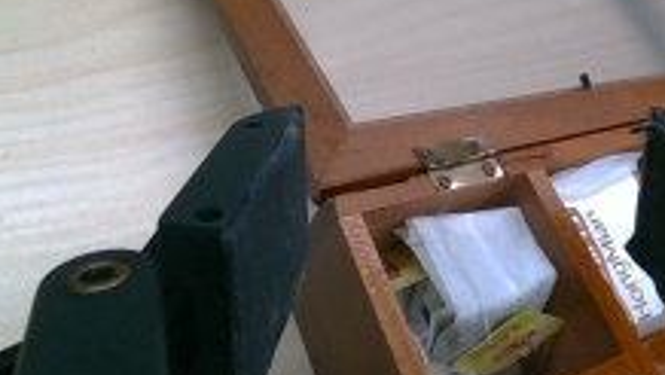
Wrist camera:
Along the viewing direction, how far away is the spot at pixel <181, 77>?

Looks like 0.233 metres.

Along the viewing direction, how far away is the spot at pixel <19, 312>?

Looks like 0.183 metres.

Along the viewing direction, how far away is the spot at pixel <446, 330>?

Looks like 0.167 metres.

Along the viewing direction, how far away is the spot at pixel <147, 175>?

Looks like 0.212 metres.

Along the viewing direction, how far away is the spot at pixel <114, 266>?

Looks like 0.073 metres.

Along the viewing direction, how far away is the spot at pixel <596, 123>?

Looks like 0.213 metres.

